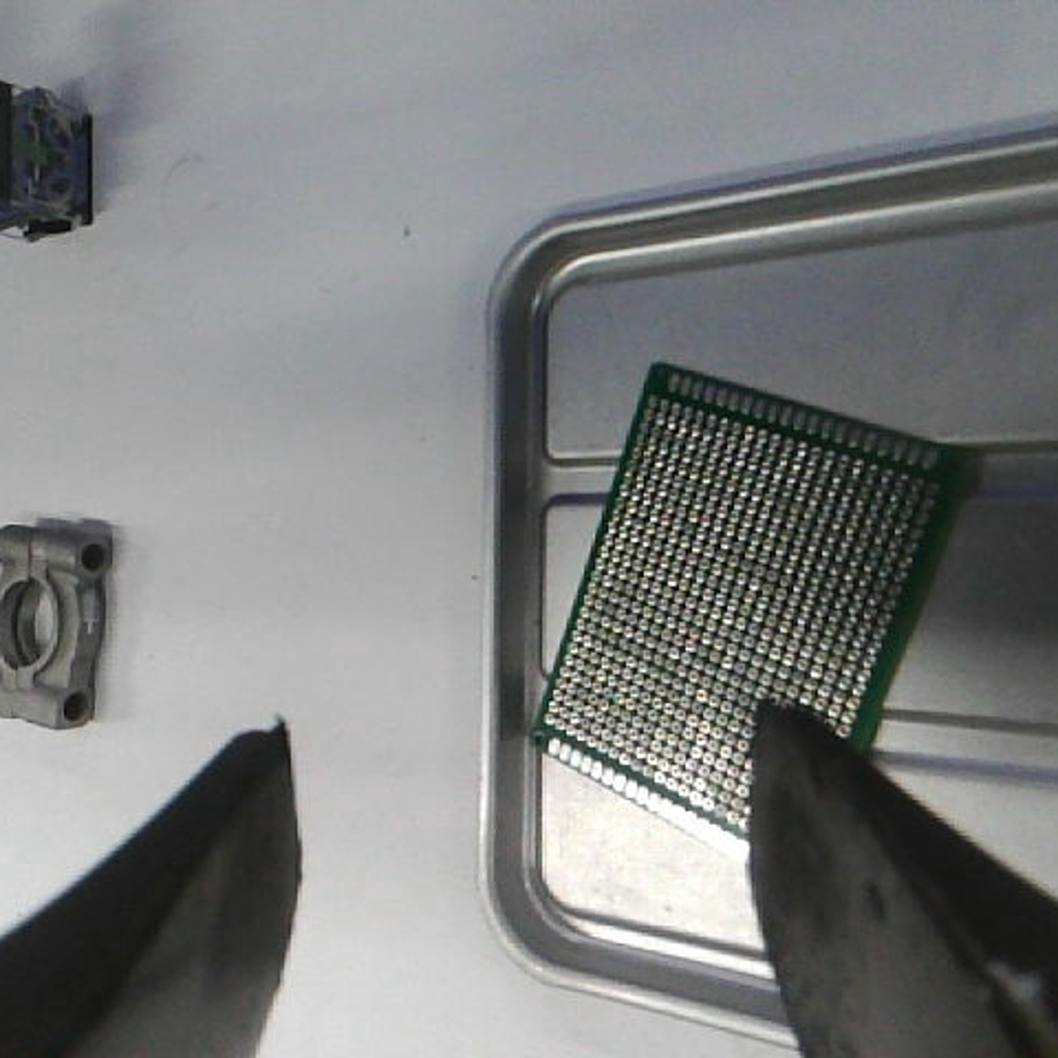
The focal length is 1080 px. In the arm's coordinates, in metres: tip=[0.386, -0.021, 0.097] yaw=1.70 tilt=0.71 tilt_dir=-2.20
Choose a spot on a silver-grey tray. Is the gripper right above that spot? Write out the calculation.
Silver-grey tray: at (999, 296)
Spot straight below the gripper: (799, 726)
Error right in the image ≈ 0.037 m
Error up in the image ≈ 0.071 m
Image right, in the arm's axes = (cos(yaw), sin(yaw)) = (cos(1.70), sin(1.70)) = (-0.129, 0.992)
Image up, in the arm's axes = (-sin(yaw), cos(yaw)) = (-0.992, -0.129)
Move = error right * image right + error up * image up = 0.037 * (-0.129, 0.992) + 0.071 * (-0.992, -0.129) = (-0.075, 0.028) m
New position = tip + move = (0.386, -0.021) + (-0.075, 0.028) = (0.311, 0.007) m
Length of the move = sqrt((-0.075)^2 + 0.028^2) = 0.080 m
Lined up (within 0.02 m)? 0.080 >= 0.02, so no
